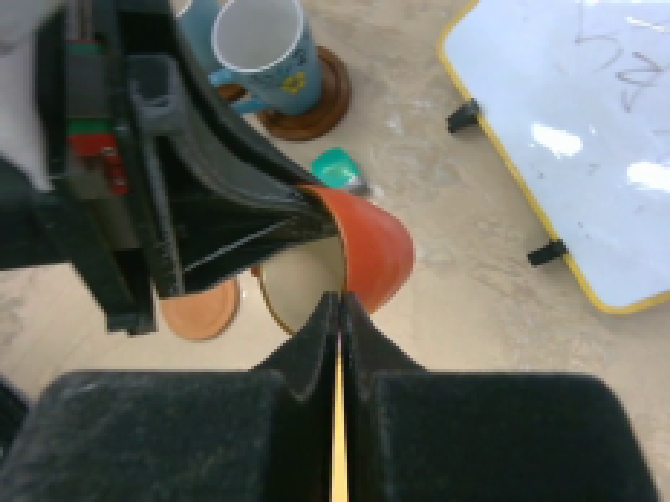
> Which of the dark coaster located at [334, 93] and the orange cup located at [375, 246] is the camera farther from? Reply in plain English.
The dark coaster, by depth.
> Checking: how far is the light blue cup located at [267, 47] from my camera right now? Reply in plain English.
I'd estimate 39.1 cm.
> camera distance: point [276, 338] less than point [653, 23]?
no
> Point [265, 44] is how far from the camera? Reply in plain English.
Point [265, 44] sits about 38.9 cm away.
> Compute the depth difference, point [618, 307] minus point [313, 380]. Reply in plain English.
About 25.2 cm further away.
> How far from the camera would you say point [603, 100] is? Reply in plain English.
Point [603, 100] sits about 31.3 cm away.
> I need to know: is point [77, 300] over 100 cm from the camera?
no
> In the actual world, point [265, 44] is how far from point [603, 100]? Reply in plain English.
Straight line: 29.6 cm.
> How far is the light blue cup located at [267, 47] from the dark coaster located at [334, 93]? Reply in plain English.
About 8.0 cm.
